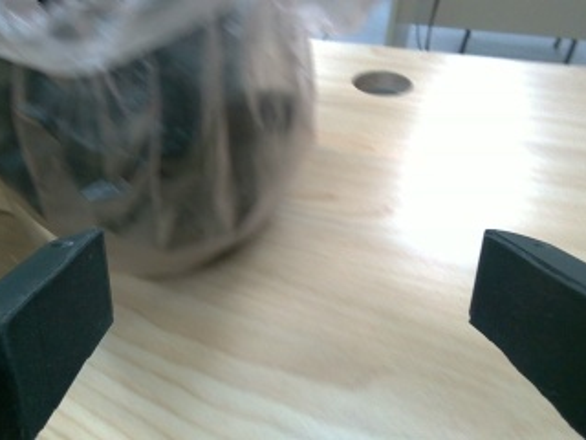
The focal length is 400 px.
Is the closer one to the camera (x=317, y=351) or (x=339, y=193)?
(x=317, y=351)

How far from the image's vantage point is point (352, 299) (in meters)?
0.19

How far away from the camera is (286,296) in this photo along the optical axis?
7.41 inches

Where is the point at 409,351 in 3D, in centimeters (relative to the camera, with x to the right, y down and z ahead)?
(4.8, 5.4, 16.9)

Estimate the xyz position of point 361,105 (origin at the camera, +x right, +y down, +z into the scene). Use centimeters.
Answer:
(5.4, -9.2, 32.5)

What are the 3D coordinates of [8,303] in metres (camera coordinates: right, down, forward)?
(-0.045, 0.013, 0.058)

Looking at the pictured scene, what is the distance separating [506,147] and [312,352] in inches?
8.06

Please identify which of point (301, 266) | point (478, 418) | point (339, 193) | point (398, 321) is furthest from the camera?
point (339, 193)

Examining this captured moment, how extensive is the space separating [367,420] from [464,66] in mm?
342

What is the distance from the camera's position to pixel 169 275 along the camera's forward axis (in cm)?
19.5

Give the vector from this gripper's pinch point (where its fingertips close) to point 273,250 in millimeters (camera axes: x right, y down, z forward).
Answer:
(-9, 9, 97)

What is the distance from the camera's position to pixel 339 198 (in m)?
0.24

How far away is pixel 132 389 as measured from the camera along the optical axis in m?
0.15

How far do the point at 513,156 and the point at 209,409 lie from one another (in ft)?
0.80

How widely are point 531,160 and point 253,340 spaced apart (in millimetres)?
217

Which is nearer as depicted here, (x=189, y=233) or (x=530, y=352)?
(x=530, y=352)

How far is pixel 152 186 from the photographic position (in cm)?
15.5

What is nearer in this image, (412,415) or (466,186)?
(412,415)

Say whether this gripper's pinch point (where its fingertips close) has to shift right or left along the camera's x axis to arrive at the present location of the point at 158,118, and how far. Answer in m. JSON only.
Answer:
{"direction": "left", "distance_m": 0.049}

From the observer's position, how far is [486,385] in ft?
0.52

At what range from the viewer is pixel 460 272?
0.659ft

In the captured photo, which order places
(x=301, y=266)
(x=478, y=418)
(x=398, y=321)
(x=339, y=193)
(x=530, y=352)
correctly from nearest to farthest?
(x=530, y=352), (x=478, y=418), (x=398, y=321), (x=301, y=266), (x=339, y=193)

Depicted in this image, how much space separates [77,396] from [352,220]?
15.7 cm

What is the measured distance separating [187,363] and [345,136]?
19.4cm

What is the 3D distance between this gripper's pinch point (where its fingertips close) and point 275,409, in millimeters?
75

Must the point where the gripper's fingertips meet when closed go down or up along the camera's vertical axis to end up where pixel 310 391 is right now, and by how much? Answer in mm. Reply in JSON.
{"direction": "down", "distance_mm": 60}

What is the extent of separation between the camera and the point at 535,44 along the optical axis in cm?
212.0
